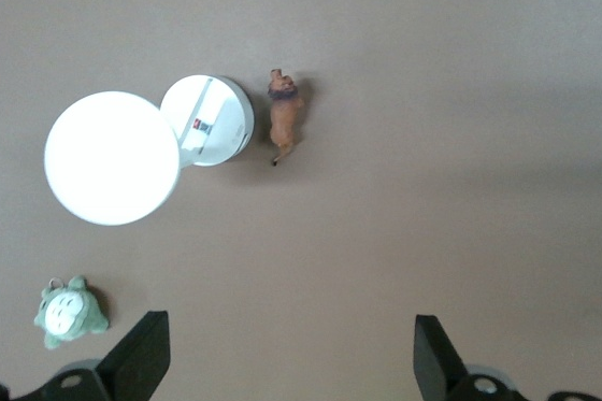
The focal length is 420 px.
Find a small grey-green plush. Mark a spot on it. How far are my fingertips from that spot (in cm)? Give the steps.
Where the fingertips would meet: at (292, 338), depth ≈ 16.4 cm
Small grey-green plush: at (70, 312), depth ≈ 62.7 cm
Ahead = object depth - fingertip depth = 62.7 - 16.4 = 46.3 cm
Right of the fingertips ≈ -36.6 cm
Down from the fingertips ≈ 13.7 cm
Straight-line distance = √(ahead² + right² + down²) = √(46.3² + (-36.6)² + 13.7²) = 60.6 cm
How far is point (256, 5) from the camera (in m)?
0.527
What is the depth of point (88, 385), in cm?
10.2
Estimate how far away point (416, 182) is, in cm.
54.9
